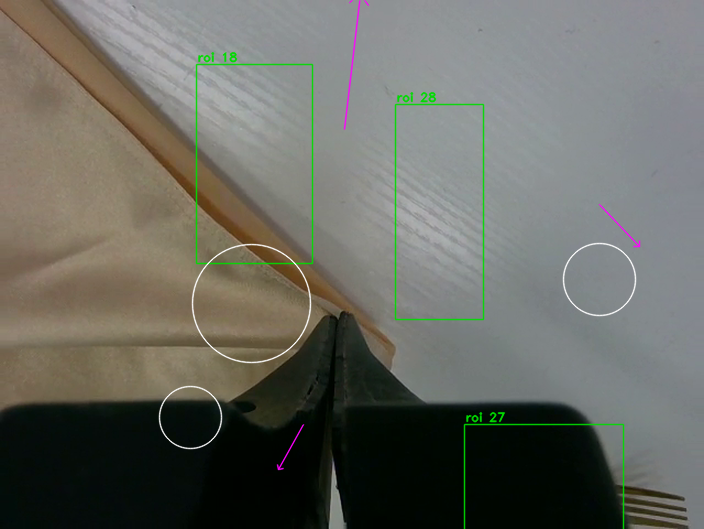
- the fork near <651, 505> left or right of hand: right
